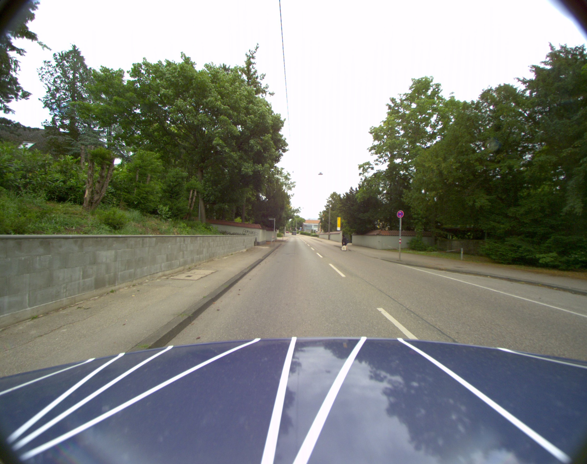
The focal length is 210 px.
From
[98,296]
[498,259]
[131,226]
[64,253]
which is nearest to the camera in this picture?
[64,253]

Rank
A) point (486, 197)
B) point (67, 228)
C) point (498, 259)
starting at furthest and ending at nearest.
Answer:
point (486, 197) → point (498, 259) → point (67, 228)

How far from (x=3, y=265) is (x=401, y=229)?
25.6m

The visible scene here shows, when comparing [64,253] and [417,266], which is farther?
[417,266]

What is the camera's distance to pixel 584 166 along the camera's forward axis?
742 centimetres

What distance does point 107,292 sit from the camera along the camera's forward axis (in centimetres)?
433

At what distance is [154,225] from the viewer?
936 cm

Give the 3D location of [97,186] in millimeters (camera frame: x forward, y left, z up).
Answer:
(7760, 7426, 1789)

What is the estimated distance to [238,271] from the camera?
26.7ft

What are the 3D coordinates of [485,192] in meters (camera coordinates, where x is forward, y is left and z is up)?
(11.46, -10.60, 2.35)

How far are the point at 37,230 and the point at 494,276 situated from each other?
14416 millimetres

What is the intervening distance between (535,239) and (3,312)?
1786 centimetres

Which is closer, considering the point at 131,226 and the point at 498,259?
the point at 131,226

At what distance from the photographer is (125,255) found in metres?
4.76

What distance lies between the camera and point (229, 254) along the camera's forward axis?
12.4m

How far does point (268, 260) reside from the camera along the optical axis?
1261 cm

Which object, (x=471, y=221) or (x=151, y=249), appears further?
(x=471, y=221)

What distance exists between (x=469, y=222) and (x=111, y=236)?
60.0ft

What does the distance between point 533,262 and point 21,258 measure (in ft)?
58.4

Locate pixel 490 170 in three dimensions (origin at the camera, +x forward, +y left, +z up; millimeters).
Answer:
(11857, -11291, 3639)

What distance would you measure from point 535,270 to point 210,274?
14450 millimetres

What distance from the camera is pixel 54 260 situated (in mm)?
3364

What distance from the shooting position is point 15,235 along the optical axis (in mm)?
3894
